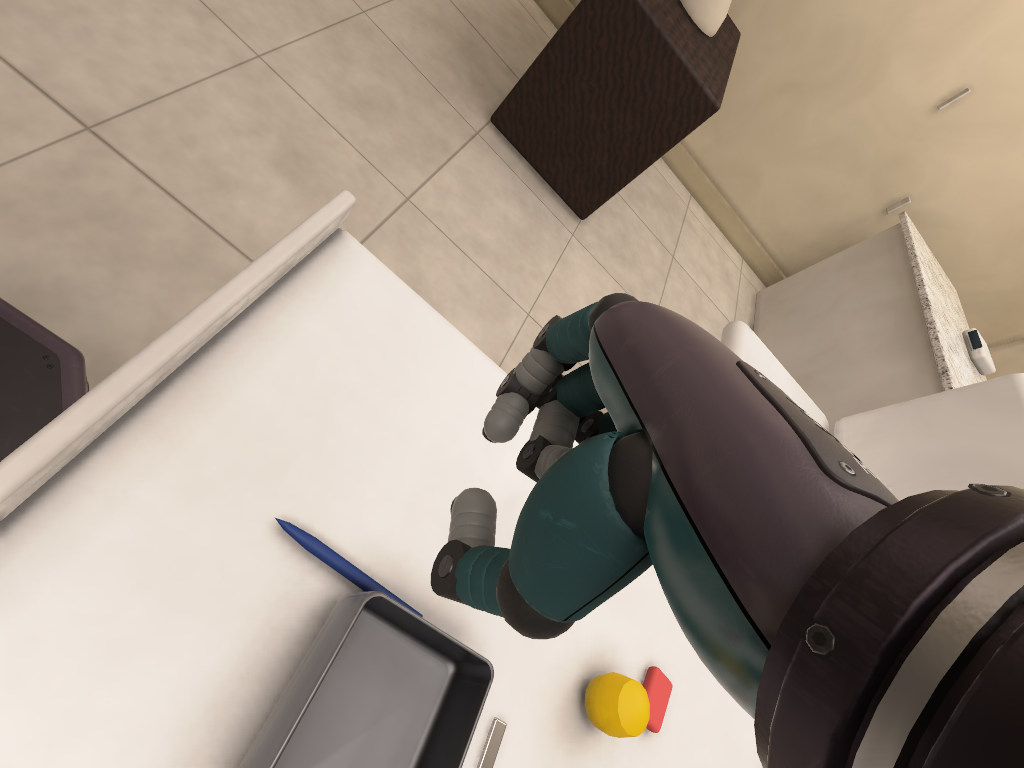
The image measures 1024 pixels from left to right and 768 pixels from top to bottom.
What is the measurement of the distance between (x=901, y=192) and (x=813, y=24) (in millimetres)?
1102

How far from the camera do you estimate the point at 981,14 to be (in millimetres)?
2280

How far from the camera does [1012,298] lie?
120.82 inches

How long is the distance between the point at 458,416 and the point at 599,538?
36.4 cm

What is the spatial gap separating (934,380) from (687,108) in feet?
4.874

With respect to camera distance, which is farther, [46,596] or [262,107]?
[262,107]

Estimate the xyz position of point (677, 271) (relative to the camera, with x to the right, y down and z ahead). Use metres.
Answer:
(0.941, -0.640, 2.785)

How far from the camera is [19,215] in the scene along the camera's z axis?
1029 millimetres

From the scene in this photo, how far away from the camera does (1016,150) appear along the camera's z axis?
257.1 centimetres

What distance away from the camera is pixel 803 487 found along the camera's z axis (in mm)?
76

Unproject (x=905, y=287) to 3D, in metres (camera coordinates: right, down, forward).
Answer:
(1.956, -0.480, 2.435)

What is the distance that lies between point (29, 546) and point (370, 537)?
188 millimetres

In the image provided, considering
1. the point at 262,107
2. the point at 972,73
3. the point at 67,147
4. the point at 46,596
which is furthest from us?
the point at 972,73

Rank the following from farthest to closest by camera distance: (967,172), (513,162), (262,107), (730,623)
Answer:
1. (967,172)
2. (513,162)
3. (262,107)
4. (730,623)

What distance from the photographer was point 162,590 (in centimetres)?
28.7

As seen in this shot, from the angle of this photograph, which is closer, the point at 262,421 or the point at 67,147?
the point at 262,421

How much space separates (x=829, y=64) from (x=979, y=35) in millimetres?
604

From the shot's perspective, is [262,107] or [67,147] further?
[262,107]

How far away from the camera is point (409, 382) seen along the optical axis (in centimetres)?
43.6

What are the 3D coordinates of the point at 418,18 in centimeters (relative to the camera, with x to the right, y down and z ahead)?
(-40.2, -157.1, 210.5)

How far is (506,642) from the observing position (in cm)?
40.8

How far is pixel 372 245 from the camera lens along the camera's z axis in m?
1.555

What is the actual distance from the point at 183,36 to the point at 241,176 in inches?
17.99
